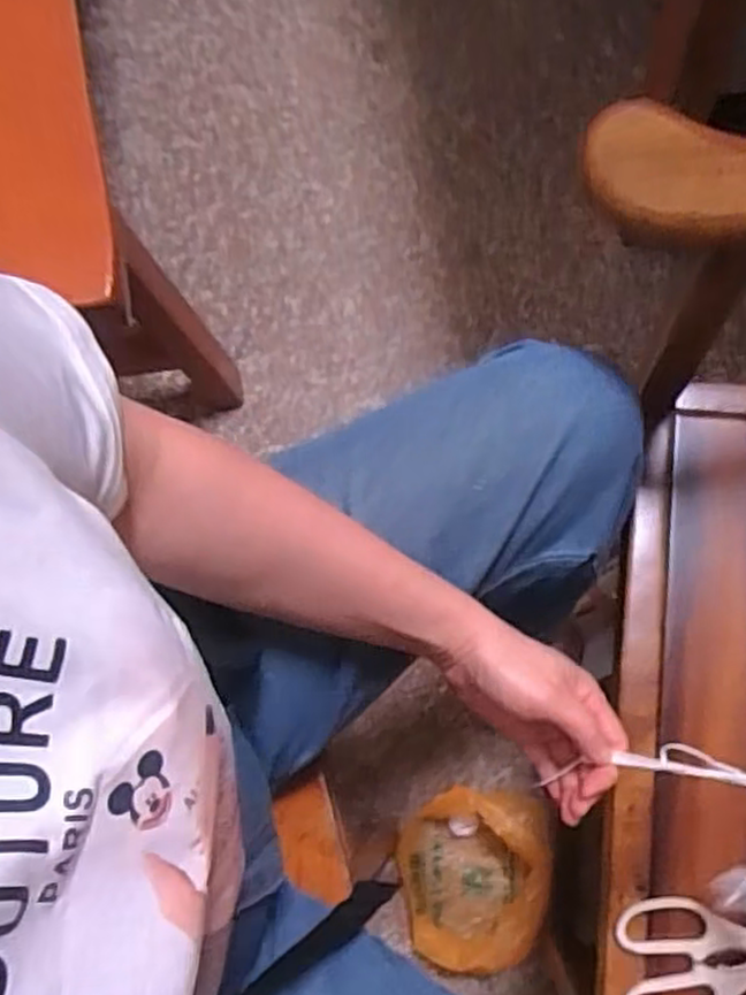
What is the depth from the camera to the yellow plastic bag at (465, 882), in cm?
92.8
